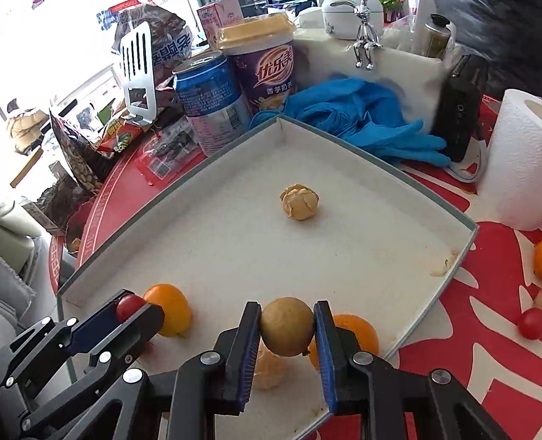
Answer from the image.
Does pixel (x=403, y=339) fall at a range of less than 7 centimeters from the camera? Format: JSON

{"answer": false}

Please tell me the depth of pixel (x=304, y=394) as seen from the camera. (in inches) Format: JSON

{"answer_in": 4.9}

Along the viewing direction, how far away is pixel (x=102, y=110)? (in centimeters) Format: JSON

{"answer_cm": 52.2}

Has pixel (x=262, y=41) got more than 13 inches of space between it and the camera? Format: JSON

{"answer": false}

